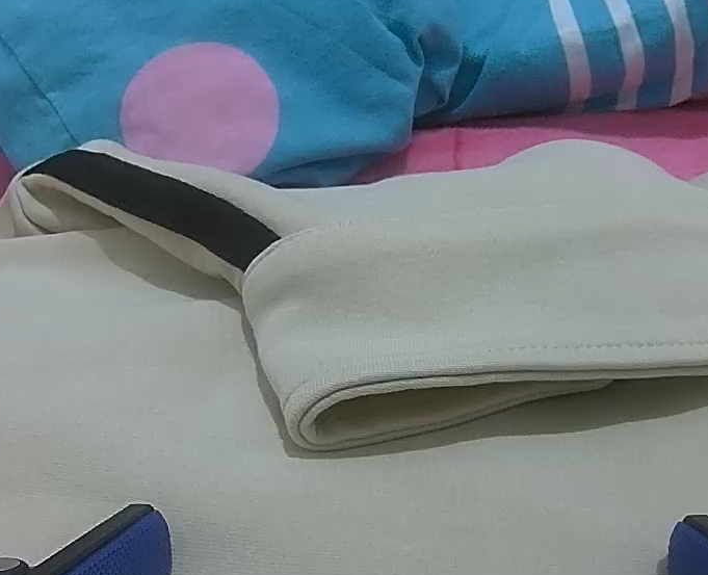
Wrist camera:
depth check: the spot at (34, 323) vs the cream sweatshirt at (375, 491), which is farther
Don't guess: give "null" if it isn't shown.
The spot at (34, 323) lies farther out.

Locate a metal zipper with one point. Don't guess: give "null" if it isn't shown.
null

